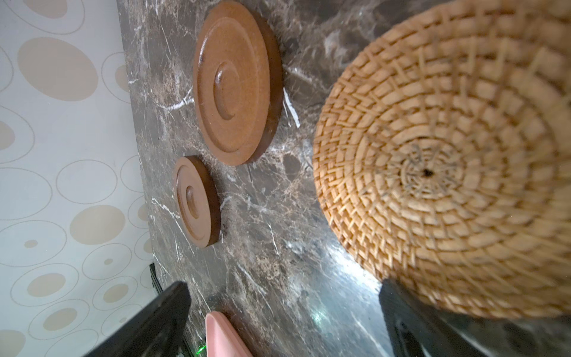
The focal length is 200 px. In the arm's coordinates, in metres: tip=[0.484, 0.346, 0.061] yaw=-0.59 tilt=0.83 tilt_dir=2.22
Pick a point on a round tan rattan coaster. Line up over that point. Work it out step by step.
Round tan rattan coaster: pixel (443, 143)
Where the gripper would land: (331, 253)
Gap right in the picture ≈ 0.047 m
Gap up in the picture ≈ 0.065 m
Picture right, in the arm's axes = (cos(yaw), sin(yaw)) = (cos(-0.59), sin(-0.59)) = (0.831, -0.556)
Picture up, in the arm's axes = (-sin(yaw), cos(yaw)) = (0.556, 0.831)
Move = gap right · picture right + gap up · picture up = 0.047 · (0.831, -0.556) + 0.065 · (0.556, 0.831) = (0.075, 0.028) m
Goal = tip + move = (0.484, 0.346) + (0.075, 0.028) = (0.559, 0.374) m
Distance to move = √(0.075² + 0.028²) = 0.080 m
Lined up before moving (within 0.02 m)? 0.080 ≥ 0.02, so no
